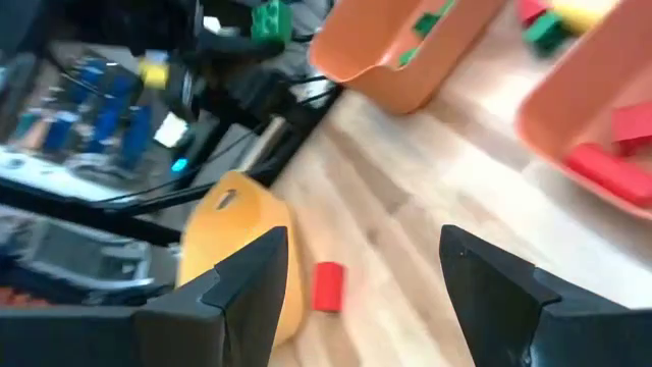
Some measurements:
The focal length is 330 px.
Q1. How far do the fingertips need to slide left or right to match up with the red block located at x=610, y=173?
A: 20.3 cm to the right
B: 20.3 cm to the left
A1. A

Q2. How far must I push the gripper forward so the fingertips line up with the red block located at x=610, y=173?
A: 3.7 cm
B: 14.1 cm
C: 9.0 cm
D: 5.8 cm
A2. B

